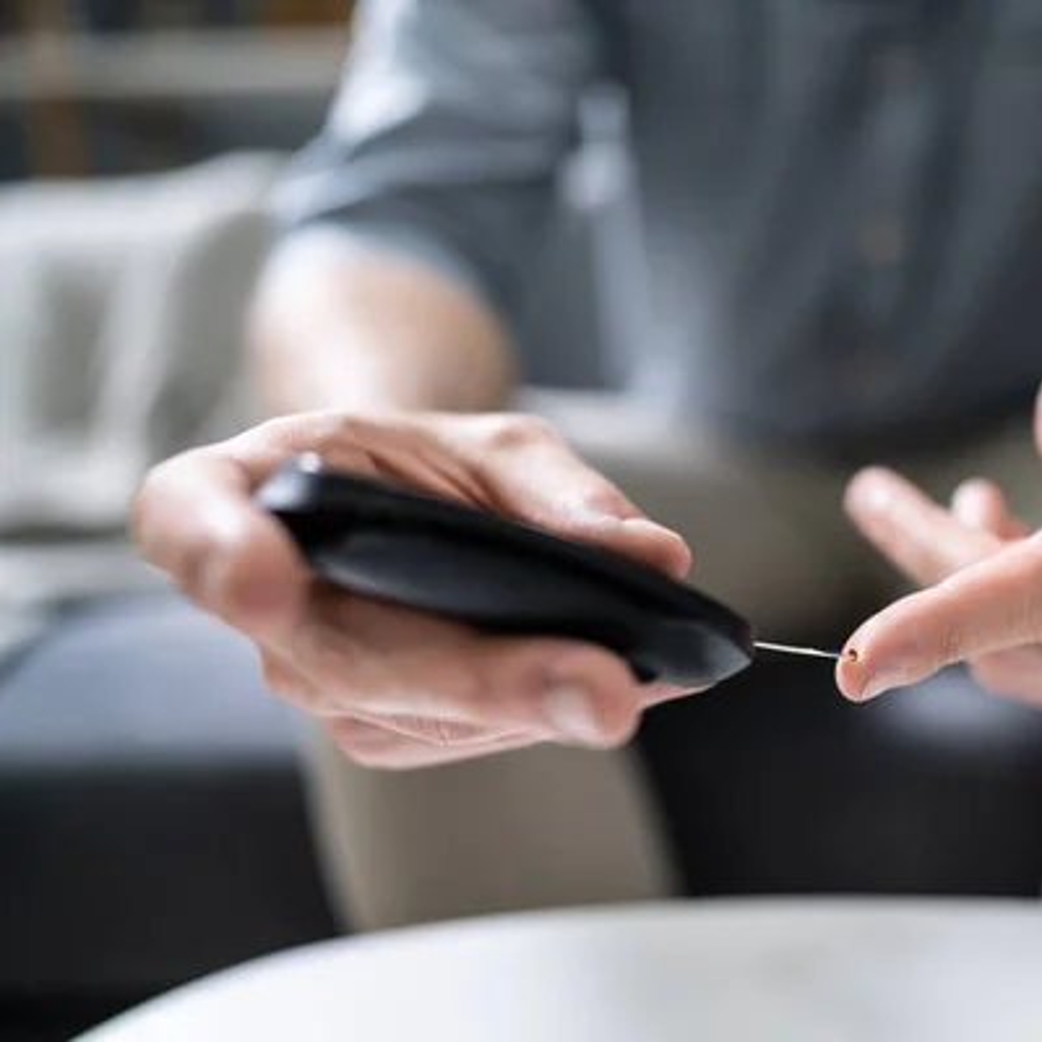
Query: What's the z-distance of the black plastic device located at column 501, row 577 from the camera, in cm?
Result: approximately 43.3 centimeters
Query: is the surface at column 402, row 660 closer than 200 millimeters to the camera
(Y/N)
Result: N
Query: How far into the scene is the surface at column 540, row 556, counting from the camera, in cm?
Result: approximately 43.6 centimeters
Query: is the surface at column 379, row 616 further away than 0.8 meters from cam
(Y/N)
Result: N
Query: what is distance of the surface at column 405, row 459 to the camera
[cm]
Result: approximately 47.0 centimeters
